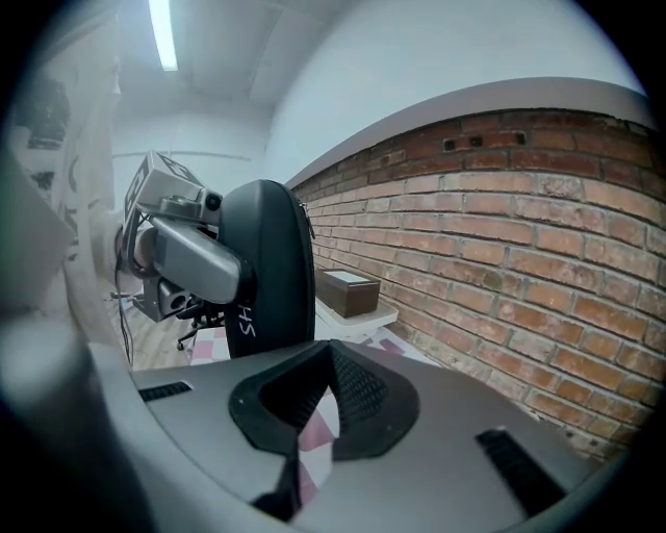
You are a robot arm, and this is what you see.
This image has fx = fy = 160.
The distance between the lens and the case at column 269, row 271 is 0.08 meters.
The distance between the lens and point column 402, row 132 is 0.39 meters.
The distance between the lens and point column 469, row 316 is 0.31 meters.
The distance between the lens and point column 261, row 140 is 2.01 meters.
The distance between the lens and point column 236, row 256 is 0.08 meters.
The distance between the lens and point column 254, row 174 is 2.11 meters.
